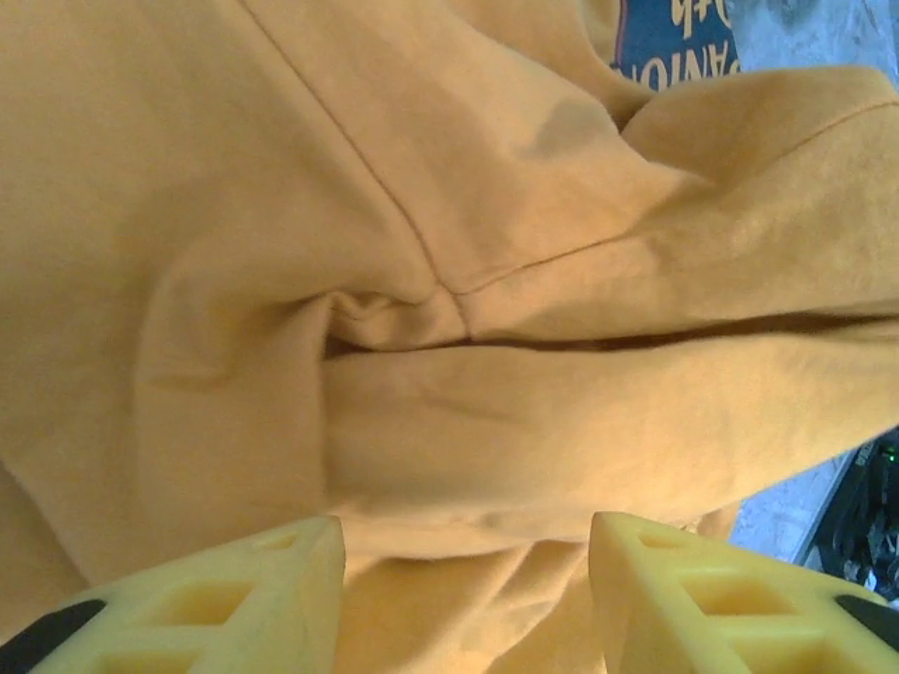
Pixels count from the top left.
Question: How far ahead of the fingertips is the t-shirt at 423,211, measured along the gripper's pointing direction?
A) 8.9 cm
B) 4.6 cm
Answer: B)

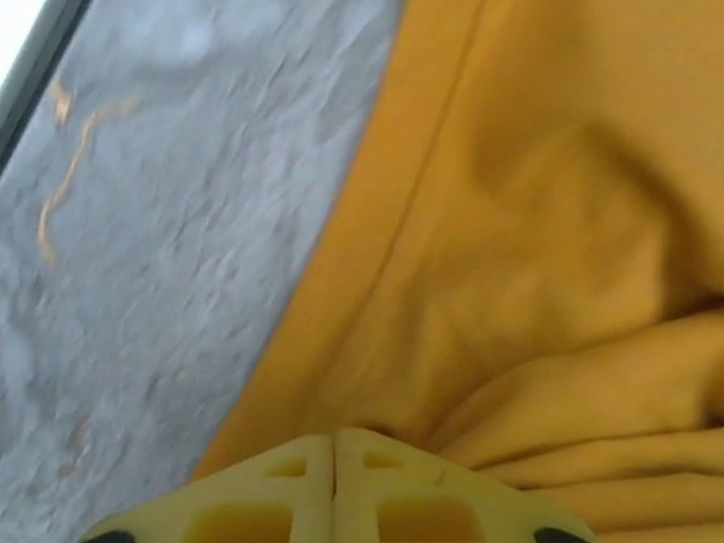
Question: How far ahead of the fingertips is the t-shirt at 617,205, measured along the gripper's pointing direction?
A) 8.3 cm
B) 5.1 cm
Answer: B)

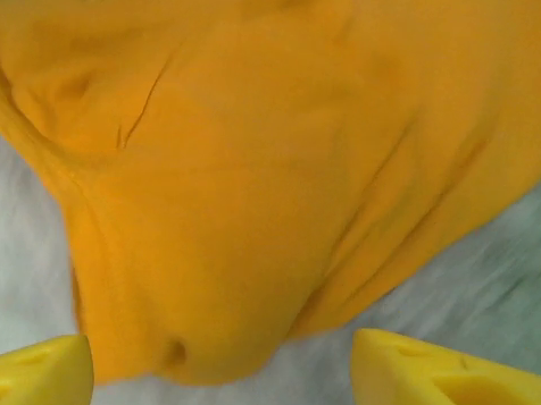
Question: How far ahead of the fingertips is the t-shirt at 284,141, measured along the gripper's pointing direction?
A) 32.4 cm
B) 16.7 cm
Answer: B)

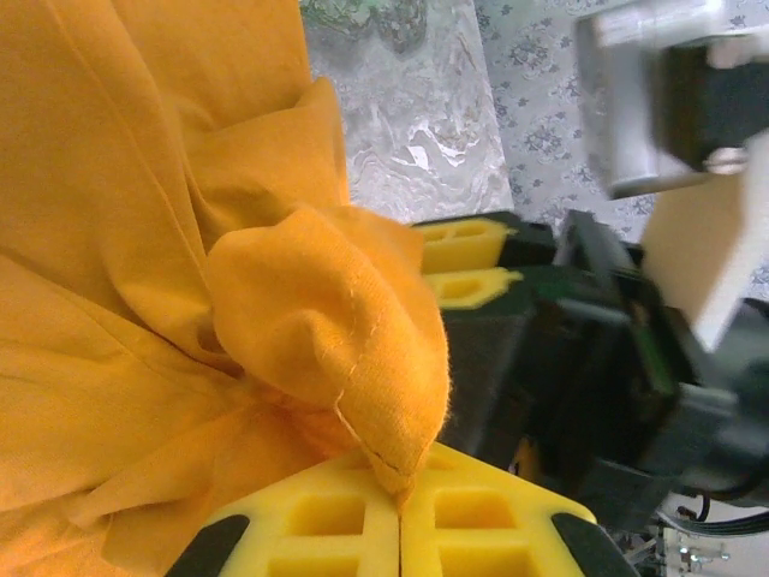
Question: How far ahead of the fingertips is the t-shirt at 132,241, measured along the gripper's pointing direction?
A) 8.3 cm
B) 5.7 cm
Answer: A)

